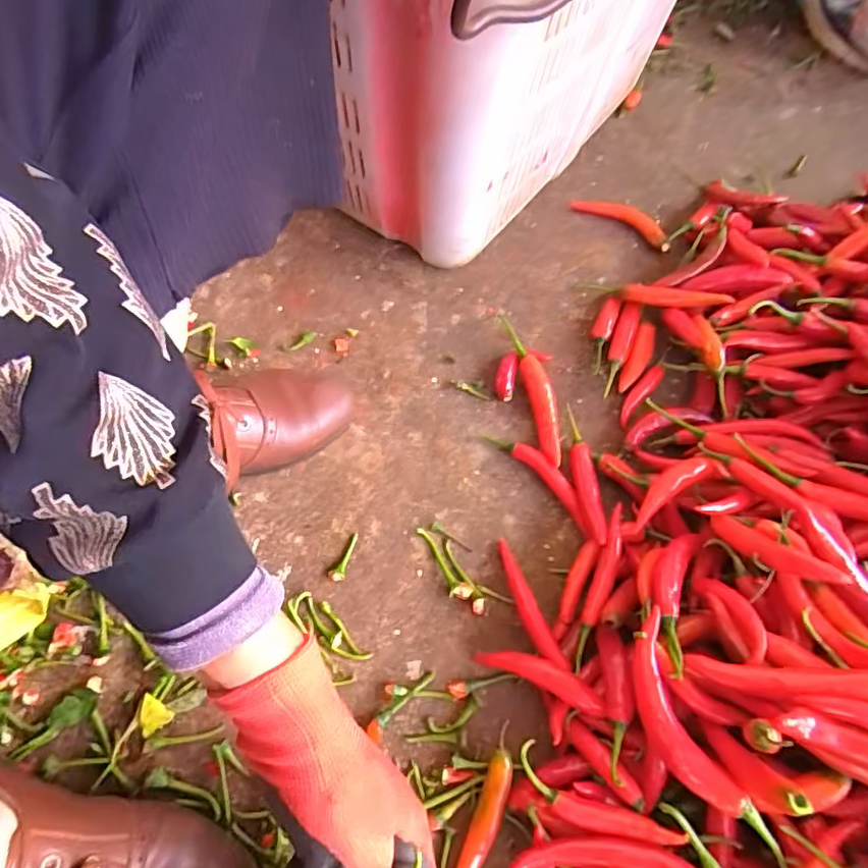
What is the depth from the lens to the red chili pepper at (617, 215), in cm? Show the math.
Edge pixels: (571, 201), (669, 248)
True size across the view ≈ 11.5 cm
Size in pixels = √((669 - 571)² + (248 - 201)²) = 109 px
Focal length ≈ 570 px
Distance = focal length × true size / size in pixels = 570 × 11.5 / 109 = 60.1 cm
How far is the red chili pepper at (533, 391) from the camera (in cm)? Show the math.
Edge pixels: (509, 323), (551, 464)
True size across the view ≈ 13.3 cm
Size in pixels = √((551 - 509)² + (464 - 323)²) = 147 px
Distance = focal length × true size / size in pixels = 570 × 13.3 / 147 = 51.6 cm
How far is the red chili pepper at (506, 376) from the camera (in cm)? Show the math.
Edge pixels: (510, 351), (502, 401)
True size across the view ≈ 4.6 cm
Size in pixels = √((510 - 502)² + (401 - 351)²) = 51 px
Distance = focal length × true size / size in pixels = 570 × 4.6 / 51 = 51.4 cm
